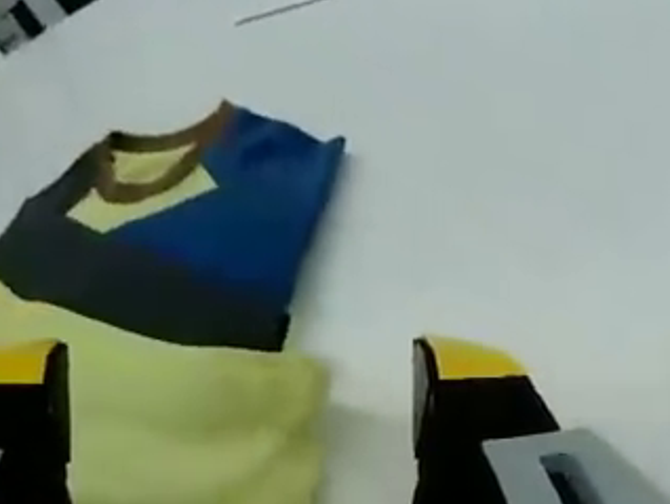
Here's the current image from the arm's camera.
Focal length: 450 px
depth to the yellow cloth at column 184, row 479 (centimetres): 15.0
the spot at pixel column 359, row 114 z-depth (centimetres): 25.9
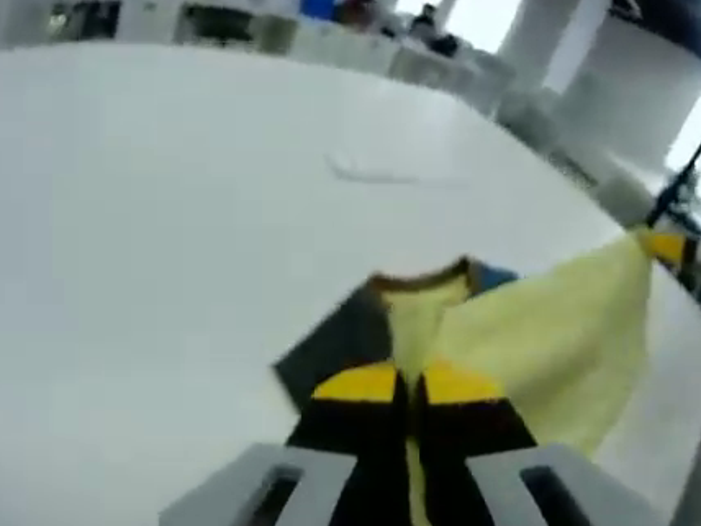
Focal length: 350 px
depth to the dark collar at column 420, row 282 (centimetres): 33.4
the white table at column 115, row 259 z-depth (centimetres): 24.3
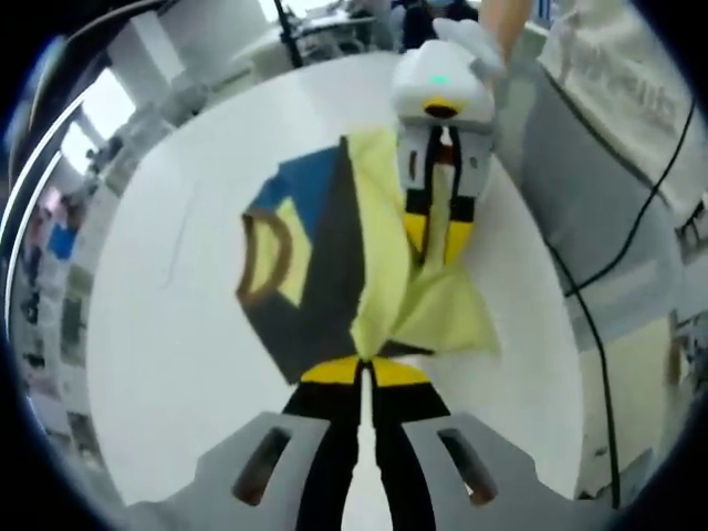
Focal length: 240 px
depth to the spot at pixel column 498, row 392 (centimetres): 17.9
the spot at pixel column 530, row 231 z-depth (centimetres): 24.2
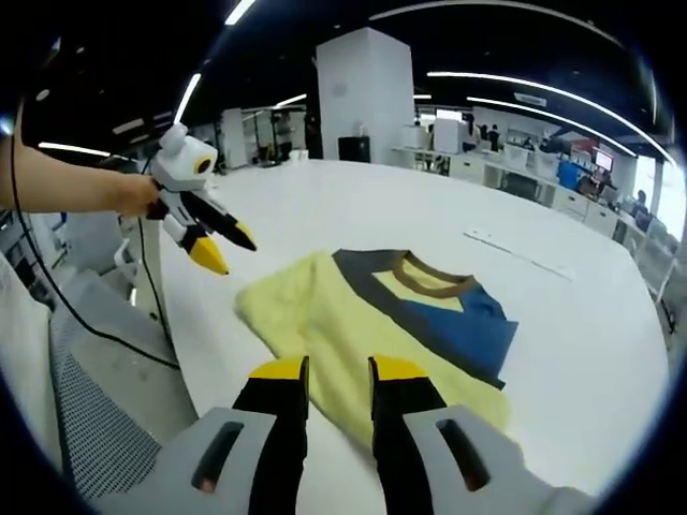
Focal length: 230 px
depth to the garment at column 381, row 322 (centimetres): 25.9
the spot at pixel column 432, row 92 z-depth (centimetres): 449.0
